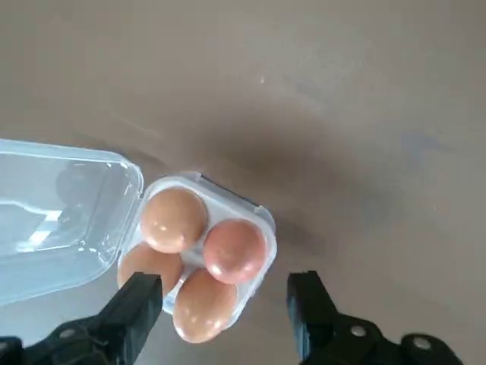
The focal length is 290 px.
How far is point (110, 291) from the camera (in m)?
0.275
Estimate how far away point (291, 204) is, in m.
0.230
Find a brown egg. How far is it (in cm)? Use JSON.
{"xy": [205, 300], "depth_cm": 20.5}
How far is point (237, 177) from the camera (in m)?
0.230
